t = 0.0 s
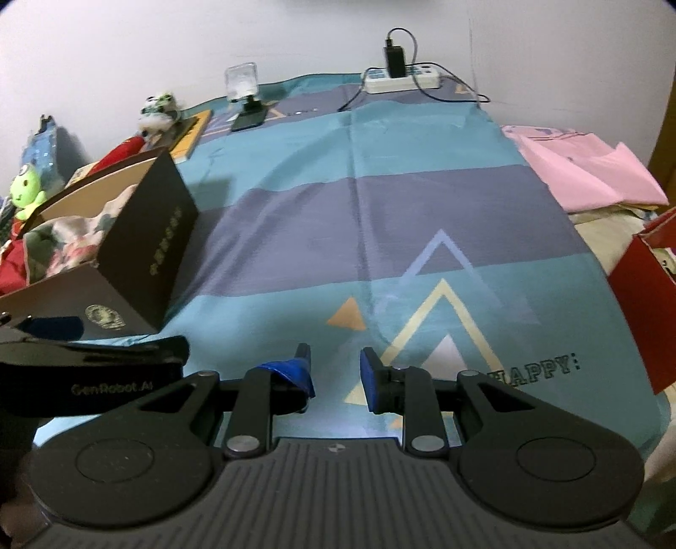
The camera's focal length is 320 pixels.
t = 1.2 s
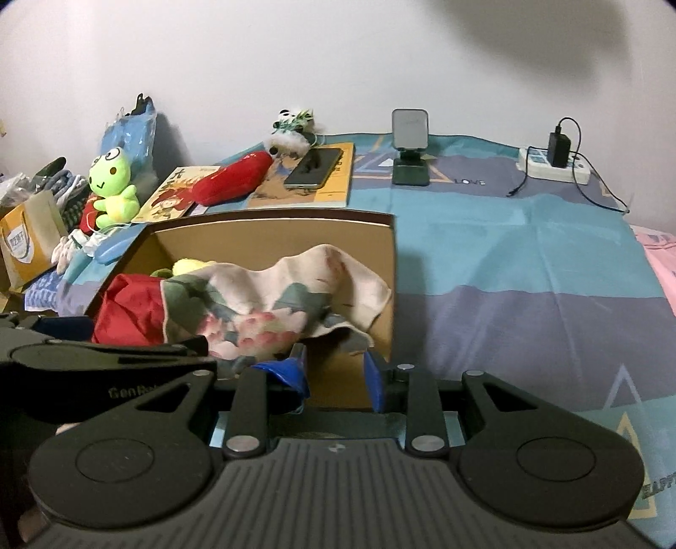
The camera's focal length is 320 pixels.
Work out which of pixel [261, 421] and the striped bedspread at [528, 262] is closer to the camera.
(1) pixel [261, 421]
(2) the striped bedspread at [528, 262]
1

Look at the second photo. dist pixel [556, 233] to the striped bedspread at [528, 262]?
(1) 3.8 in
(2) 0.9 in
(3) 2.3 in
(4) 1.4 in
1

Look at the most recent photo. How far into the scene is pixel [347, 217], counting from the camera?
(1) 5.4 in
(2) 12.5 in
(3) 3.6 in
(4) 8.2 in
2

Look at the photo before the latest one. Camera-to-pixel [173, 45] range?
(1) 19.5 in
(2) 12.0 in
1

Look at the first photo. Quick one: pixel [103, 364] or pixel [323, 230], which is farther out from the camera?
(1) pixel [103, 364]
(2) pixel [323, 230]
2

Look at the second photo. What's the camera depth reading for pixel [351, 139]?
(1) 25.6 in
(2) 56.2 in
1

